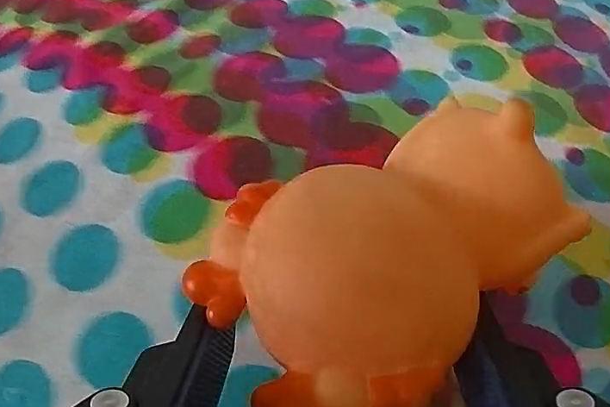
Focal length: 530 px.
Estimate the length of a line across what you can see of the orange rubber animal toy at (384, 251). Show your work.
Real size ≈ 4.3 cm
Edges: (339, 164), (447, 372)
Size in the image = √((447 - 339)² + (372 - 164)²) = 234 px
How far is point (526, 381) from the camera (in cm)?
7.9
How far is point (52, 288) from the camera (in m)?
0.145
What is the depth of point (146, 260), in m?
0.153
